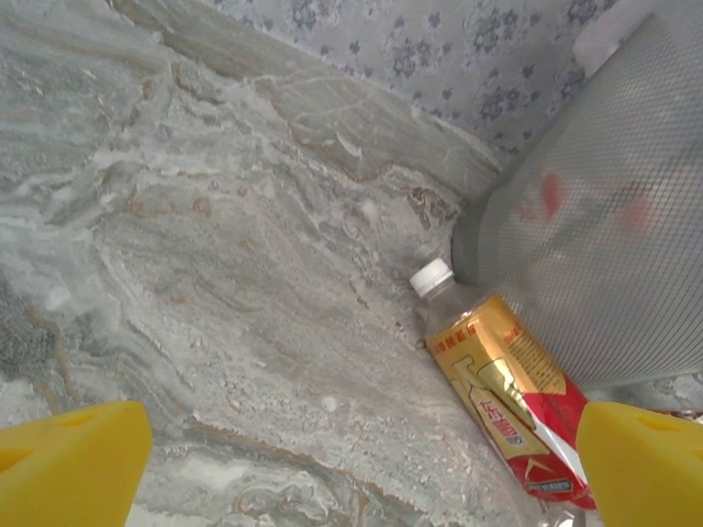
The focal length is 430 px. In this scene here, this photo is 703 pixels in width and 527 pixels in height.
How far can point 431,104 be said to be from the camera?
0.503m

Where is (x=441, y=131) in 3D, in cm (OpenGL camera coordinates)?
(9.3, 14.8, -47.8)

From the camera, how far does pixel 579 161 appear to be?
0.278 meters

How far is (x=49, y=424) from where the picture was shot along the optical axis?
7.8 centimetres

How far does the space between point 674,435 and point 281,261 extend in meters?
0.274

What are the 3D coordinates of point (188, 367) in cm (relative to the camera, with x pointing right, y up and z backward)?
(-10.3, -6.3, -26.2)

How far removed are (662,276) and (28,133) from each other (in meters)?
0.405

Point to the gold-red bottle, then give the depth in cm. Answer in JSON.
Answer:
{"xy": [500, 384], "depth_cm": 28.5}

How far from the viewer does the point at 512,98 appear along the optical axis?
48.3 cm

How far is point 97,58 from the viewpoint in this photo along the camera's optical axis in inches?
13.18

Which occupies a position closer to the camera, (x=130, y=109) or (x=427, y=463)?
(x=427, y=463)

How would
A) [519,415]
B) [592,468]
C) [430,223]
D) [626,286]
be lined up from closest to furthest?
[592,468] < [626,286] < [519,415] < [430,223]

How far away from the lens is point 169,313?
0.272 m

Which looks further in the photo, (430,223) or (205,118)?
(430,223)

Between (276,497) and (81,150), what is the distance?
26.3 centimetres

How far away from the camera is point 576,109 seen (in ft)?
0.966

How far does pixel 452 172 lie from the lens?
1.482ft

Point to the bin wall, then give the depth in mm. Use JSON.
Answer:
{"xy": [615, 219], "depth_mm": 251}

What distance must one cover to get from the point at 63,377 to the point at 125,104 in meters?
0.206
